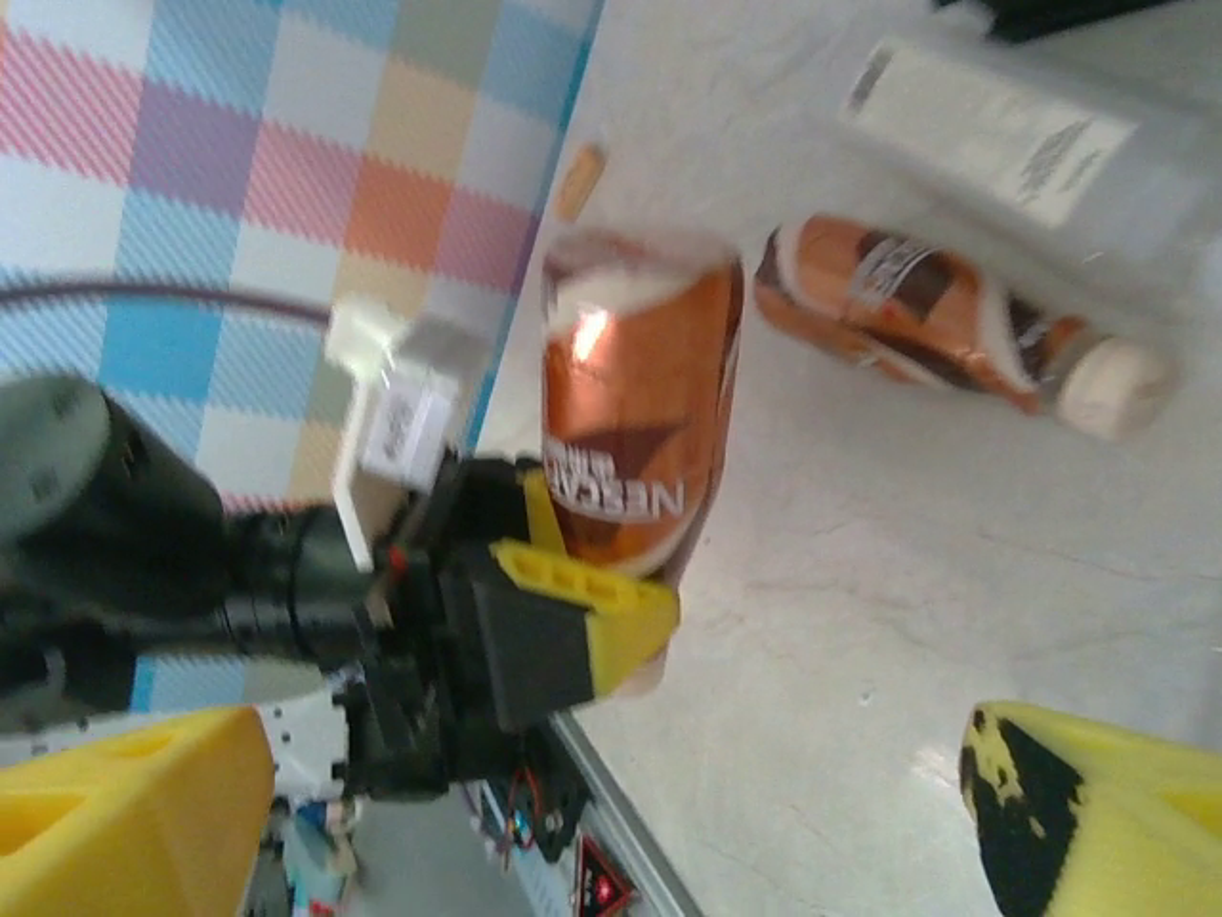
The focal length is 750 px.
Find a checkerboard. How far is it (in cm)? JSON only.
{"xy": [316, 151], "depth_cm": 66.3}
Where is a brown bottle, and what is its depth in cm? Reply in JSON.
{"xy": [642, 310], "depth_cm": 19.1}
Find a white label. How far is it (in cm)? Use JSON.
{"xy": [1028, 148], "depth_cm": 24.8}
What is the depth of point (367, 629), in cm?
22.4
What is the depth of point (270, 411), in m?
0.723
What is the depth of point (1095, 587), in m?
0.264
